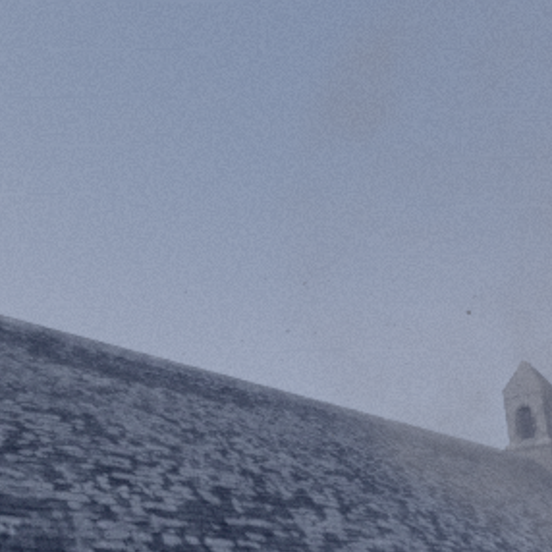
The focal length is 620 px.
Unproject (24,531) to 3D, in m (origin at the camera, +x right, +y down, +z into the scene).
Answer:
(-3.06, 3.15, 7.33)

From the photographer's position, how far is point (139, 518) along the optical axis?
8.66m

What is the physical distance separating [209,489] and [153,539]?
2.11 m

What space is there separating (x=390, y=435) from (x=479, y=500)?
10.4 feet

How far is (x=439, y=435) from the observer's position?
67.6 ft

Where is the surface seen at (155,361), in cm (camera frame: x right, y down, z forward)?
(-290, 216, 1471)

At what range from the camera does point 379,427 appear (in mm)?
18554

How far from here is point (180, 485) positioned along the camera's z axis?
10.0 meters

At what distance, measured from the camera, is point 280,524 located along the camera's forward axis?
10.3 metres

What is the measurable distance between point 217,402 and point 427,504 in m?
5.45

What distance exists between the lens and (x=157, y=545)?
8.23 meters

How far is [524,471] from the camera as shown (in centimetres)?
2131

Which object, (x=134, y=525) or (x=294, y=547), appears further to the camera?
(x=294, y=547)

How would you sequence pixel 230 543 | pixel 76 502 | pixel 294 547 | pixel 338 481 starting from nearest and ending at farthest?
pixel 76 502 < pixel 230 543 < pixel 294 547 < pixel 338 481

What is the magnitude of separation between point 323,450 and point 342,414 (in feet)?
11.5

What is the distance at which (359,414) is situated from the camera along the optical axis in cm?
1858

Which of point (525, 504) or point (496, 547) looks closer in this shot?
point (496, 547)

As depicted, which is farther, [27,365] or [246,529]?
[27,365]

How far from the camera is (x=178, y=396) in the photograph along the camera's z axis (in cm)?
1382

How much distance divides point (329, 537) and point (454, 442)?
11486mm

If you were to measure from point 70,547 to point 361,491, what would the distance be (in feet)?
24.3

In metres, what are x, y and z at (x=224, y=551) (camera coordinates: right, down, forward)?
(-0.74, 4.05, 8.80)

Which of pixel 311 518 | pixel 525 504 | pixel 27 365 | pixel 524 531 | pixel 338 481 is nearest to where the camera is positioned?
pixel 311 518
